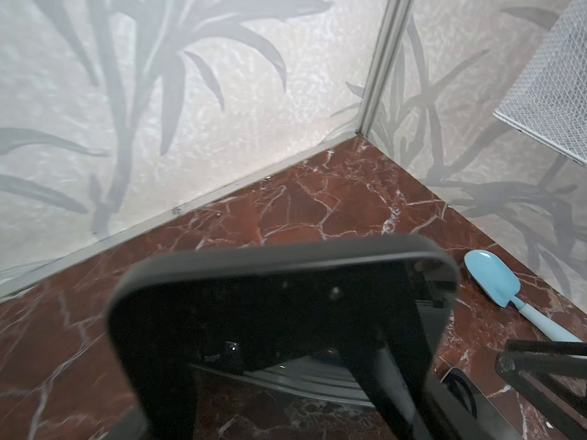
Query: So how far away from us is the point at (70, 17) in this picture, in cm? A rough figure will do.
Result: Approx. 25 cm.
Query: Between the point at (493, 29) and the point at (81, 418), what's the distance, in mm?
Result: Approx. 737 mm.
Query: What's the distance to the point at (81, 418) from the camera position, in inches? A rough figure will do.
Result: Approx. 11 in.
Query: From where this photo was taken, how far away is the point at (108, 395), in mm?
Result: Approx. 288 mm.
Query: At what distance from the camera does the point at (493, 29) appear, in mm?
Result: Approx. 378 mm.
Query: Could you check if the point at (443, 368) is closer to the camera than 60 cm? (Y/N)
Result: Y.
